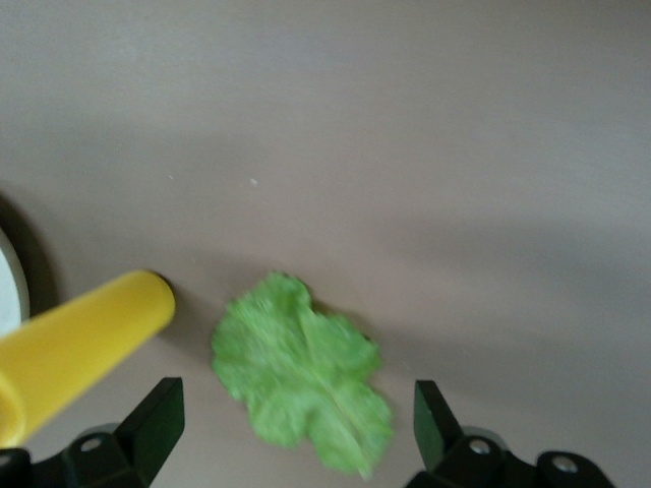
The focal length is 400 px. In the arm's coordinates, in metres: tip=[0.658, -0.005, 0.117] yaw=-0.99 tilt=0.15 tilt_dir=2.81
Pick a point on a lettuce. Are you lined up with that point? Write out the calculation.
Lettuce: pixel (297, 363)
Spot straight below the gripper: (331, 294)
Gap right in the picture ≈ -0.024 m
Gap up in the picture ≈ -0.049 m
Picture right, in the arm's axes = (cos(yaw), sin(yaw)) = (cos(-0.99), sin(-0.99)) = (0.549, -0.836)
Picture up, in the arm's axes = (-sin(yaw), cos(yaw)) = (0.836, 0.549)
Move = gap right * picture right + gap up * picture up = -0.024 * (0.549, -0.836) + (-0.049) * (0.836, 0.549) = (-0.054, -0.007) m
Target = tip + move = (0.658, -0.005) + (-0.054, -0.007) = (0.604, -0.012) m
Distance to move = sqrt((-0.054)^2 + (-0.007)^2) = 0.054 m
Lined up (within 0.02 m)? 0.054 >= 0.02, so no
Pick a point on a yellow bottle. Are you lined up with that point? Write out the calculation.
Yellow bottle: pixel (62, 351)
Spot straight below the gripper: (331, 294)
Gap right in the picture ≈ -0.123 m
Gap up in the picture ≈ 0.003 m
Picture right, in the arm's axes = (cos(yaw), sin(yaw)) = (cos(-0.99), sin(-0.99)) = (0.549, -0.836)
Picture up, in the arm's axes = (-sin(yaw), cos(yaw)) = (0.836, 0.549)
Move = gap right * picture right + gap up * picture up = -0.123 * (0.549, -0.836) + 0.003 * (0.836, 0.549) = (-0.065, 0.104) m
Target = tip + move = (0.658, -0.005) + (-0.065, 0.104) = (0.593, 0.099) m
Distance to move = sqrt((-0.065)^2 + 0.104^2) = 0.123 m
Lined up (within 0.02 m)? 0.123 >= 0.02, so no
